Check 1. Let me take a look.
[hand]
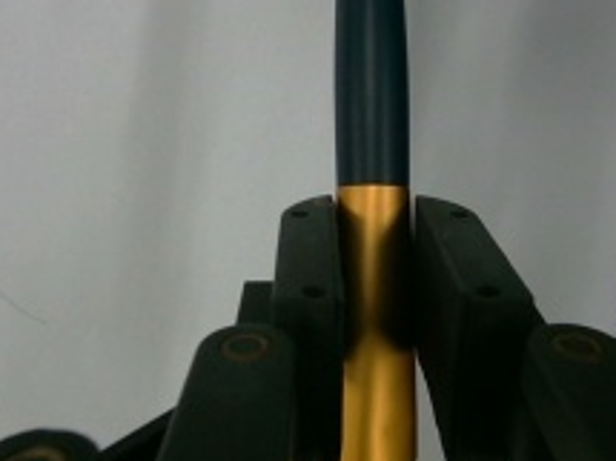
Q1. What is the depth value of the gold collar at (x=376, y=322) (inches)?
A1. 3.5 inches

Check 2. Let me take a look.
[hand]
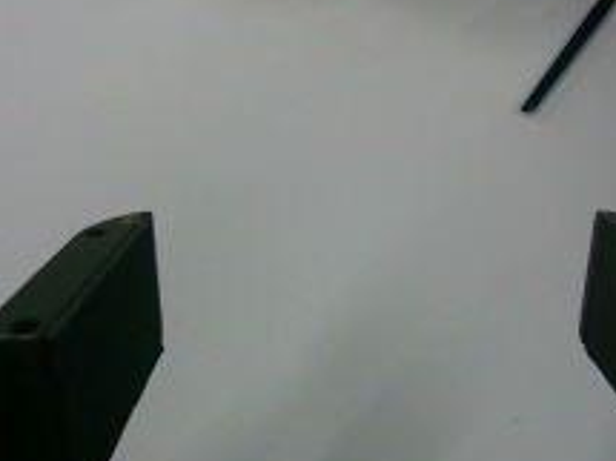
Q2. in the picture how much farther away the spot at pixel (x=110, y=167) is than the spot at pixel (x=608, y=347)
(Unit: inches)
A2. 5.1 inches

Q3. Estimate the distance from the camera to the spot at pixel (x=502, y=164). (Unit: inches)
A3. 9.5 inches

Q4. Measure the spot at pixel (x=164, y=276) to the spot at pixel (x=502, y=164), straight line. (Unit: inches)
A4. 5.3 inches

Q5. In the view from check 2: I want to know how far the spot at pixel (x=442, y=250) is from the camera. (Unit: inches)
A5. 8.4 inches

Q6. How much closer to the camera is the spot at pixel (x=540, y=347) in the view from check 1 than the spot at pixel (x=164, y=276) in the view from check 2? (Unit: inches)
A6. 5.3 inches

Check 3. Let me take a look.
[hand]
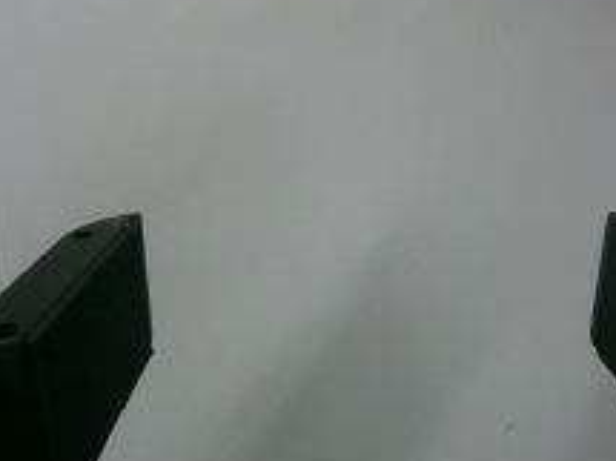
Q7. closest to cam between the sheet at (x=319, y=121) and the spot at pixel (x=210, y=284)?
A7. the spot at pixel (x=210, y=284)

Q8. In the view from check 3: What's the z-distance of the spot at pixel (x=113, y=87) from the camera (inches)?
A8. 8.1 inches

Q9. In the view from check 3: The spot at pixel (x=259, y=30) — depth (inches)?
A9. 8.7 inches

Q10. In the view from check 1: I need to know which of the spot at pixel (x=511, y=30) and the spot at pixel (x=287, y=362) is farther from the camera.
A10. the spot at pixel (x=511, y=30)

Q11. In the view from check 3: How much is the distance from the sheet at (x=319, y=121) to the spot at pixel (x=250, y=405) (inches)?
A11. 3.6 inches

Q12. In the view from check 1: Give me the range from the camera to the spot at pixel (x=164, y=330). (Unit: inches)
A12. 7.8 inches

